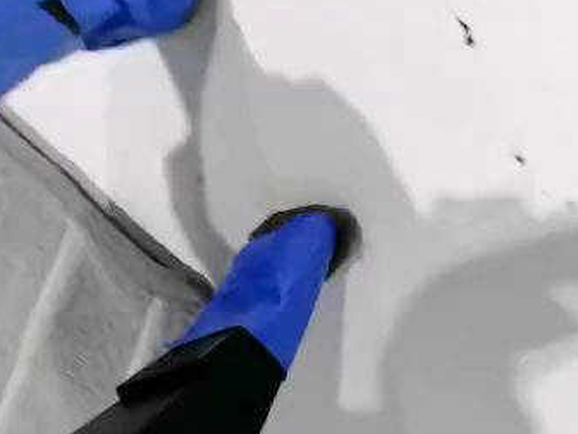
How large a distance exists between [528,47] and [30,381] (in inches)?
5.69

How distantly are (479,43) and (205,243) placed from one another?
0.071m

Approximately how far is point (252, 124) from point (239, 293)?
0.124 ft

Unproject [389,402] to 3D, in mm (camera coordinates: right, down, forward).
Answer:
(19, 35, 152)

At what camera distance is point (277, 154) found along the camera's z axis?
0.143 m

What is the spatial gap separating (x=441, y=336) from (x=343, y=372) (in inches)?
0.94

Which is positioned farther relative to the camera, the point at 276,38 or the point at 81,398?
the point at 81,398

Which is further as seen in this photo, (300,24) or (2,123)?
(2,123)

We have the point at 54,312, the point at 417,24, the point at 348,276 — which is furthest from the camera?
the point at 54,312

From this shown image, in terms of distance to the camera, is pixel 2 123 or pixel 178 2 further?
pixel 2 123

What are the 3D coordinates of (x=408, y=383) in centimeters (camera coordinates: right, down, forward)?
(2.3, 3.1, 14.8)

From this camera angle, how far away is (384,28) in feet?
0.404

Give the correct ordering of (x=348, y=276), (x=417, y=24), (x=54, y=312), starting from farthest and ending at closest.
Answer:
1. (x=54, y=312)
2. (x=348, y=276)
3. (x=417, y=24)

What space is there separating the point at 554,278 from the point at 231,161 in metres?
0.063

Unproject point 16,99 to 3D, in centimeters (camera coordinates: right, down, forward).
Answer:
(-5.7, -2.5, 17.1)

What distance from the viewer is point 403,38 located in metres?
0.122

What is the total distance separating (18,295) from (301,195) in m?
0.081

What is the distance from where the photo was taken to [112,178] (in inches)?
6.51

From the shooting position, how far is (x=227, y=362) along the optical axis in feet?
0.329

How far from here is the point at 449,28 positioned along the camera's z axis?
118 millimetres

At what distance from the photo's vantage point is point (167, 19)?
0.420 feet

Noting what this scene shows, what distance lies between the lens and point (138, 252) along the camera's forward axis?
0.553ft

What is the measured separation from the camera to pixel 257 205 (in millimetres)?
150
